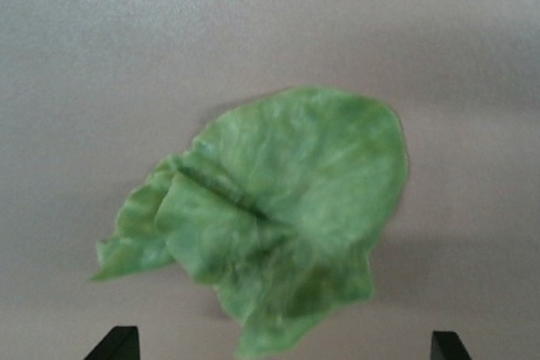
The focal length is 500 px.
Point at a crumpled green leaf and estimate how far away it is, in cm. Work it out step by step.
Position in the image: (268, 212)
Opposite edges: (219, 299), (334, 89)
Apparent size = sqrt((334 - 219)^2 + (299 - 89)^2) = 239 px
Physical size ≈ 9.7 cm
Depth = focal length * physical size / apparent size = 500 * 9.7 / 239 = 20.3 cm
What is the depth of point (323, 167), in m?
0.190
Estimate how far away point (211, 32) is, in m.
0.194
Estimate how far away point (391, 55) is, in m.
0.193
